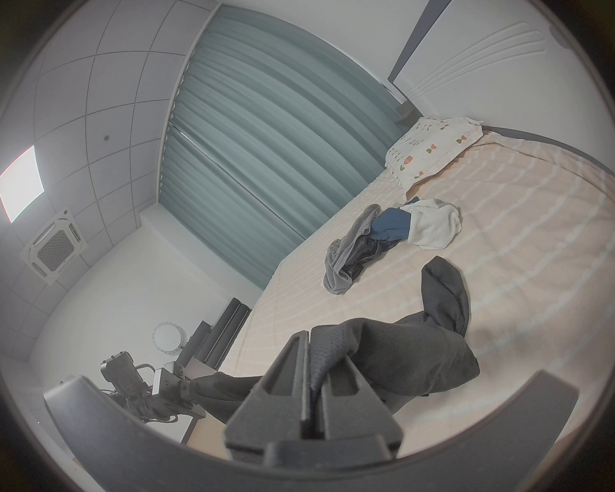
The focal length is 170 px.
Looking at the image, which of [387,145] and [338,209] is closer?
[387,145]

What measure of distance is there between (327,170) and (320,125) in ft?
1.424

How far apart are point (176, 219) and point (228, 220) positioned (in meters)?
1.392

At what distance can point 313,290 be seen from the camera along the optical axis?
0.784m

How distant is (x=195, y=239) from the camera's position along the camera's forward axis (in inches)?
107.87

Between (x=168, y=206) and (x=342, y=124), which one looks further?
(x=168, y=206)

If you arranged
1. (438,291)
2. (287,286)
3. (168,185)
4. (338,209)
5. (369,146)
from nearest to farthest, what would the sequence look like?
(438,291) < (287,286) < (369,146) < (338,209) < (168,185)

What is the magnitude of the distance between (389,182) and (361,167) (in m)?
0.656

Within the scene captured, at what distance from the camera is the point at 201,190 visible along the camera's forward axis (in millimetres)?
2091

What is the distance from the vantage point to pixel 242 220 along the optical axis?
2.213 meters

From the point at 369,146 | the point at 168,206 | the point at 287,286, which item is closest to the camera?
the point at 287,286

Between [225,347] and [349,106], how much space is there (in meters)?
3.400

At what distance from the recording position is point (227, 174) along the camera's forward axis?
1837 mm

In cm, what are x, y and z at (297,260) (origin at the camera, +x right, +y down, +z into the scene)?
(-8.1, 12.1, 140.3)

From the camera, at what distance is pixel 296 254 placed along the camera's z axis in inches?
63.46

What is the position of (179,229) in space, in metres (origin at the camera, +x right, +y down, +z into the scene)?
(-2.364, -0.317, 2.606)

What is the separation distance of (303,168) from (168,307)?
117.88 inches

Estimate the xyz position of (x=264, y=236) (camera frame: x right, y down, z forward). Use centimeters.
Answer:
(-59.7, -13.6, 228.3)

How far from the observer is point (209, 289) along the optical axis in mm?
2778

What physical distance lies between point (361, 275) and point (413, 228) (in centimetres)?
25.9

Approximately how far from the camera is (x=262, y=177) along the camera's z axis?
1756 millimetres

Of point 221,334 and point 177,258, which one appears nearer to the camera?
point 221,334

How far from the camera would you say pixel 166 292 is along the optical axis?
2.281 m
